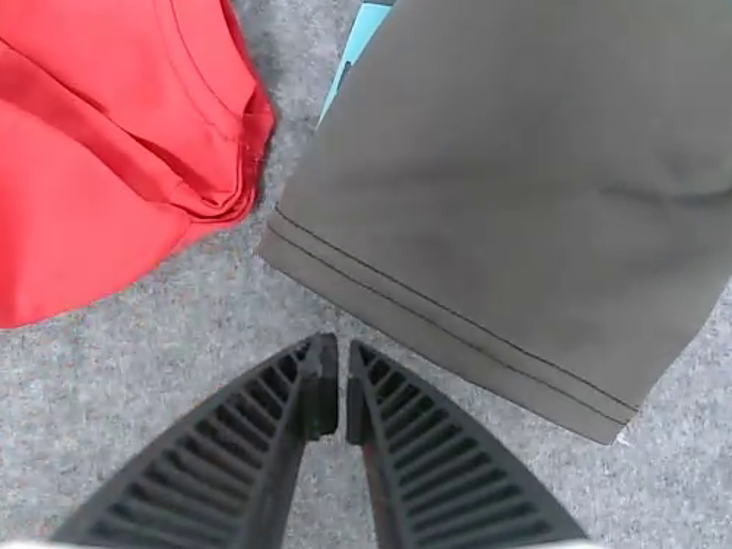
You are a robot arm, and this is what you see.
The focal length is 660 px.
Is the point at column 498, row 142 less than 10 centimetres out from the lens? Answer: no
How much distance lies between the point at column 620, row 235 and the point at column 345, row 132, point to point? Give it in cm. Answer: 10.7 centimetres
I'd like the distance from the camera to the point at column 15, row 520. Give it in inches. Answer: 10.5 inches
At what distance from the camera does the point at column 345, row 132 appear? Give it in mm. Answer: 234 millimetres
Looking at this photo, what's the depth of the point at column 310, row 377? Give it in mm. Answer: 123 millimetres
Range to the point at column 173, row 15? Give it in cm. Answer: 23.6 centimetres
